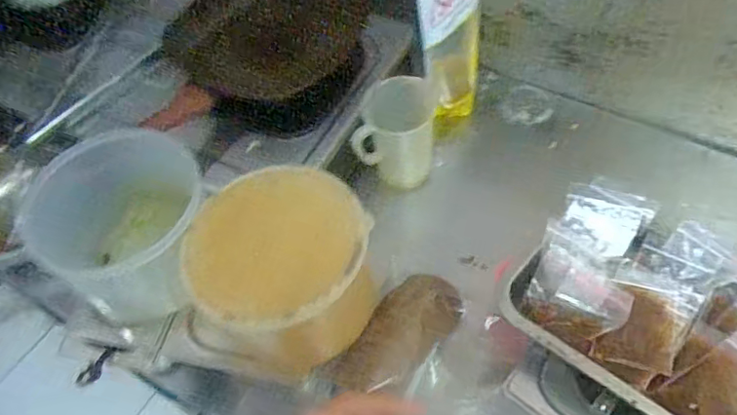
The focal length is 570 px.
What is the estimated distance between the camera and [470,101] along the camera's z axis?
867 mm

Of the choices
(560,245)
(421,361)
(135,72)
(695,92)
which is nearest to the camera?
(560,245)

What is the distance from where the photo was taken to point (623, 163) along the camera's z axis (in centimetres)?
85.5

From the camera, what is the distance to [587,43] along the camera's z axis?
2.579ft

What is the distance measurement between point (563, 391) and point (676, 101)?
1.497ft

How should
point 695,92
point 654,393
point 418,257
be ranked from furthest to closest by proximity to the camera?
point 418,257 → point 695,92 → point 654,393

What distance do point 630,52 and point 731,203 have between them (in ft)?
0.877

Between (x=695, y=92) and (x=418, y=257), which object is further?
(x=418, y=257)

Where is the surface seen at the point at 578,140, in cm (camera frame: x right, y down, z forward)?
(32.4, -10.3, 87.3)

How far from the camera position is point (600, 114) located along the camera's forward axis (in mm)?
847

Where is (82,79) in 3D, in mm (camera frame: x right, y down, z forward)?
(-426, -191, 844)

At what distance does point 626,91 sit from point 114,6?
0.812 meters

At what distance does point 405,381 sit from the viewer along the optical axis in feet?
2.090

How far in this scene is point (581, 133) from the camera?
86.7 centimetres

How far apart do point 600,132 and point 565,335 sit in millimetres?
422

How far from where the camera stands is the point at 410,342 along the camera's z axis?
64.3 cm

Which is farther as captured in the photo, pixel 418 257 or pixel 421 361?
pixel 418 257

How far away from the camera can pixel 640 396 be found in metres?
0.495

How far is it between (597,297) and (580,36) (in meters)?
0.408

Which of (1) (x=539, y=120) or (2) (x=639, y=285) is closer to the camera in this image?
(2) (x=639, y=285)

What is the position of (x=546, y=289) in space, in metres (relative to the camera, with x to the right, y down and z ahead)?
(0.176, 0.082, 0.561)

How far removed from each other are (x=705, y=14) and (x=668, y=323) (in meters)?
0.385

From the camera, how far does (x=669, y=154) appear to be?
0.817m
